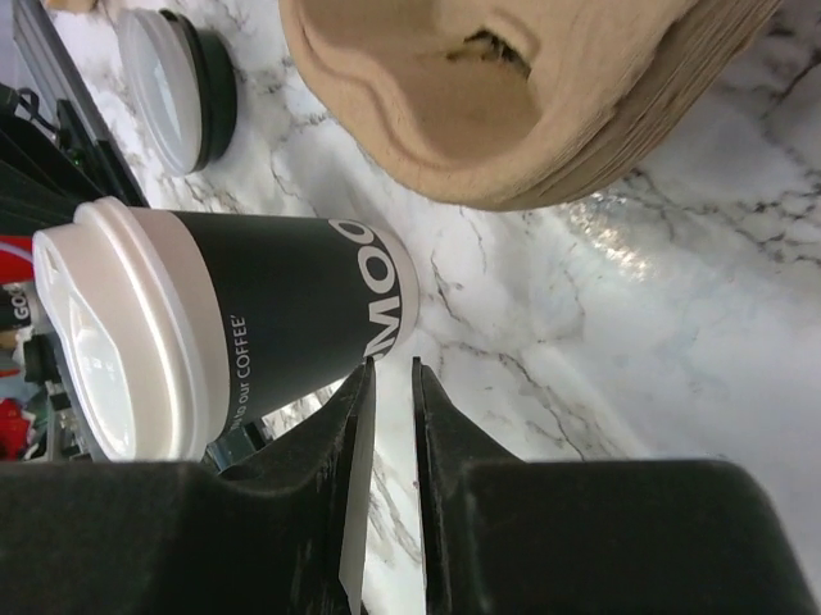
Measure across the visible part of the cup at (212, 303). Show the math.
True size ≈ 12.9 cm
Endpoints: (67, 360), (392, 235)
Size in the image = √((392 − 67)² + (360 − 235)²) = 348 px
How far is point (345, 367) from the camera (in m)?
0.195
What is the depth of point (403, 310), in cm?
21.0
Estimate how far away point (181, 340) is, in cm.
13.8
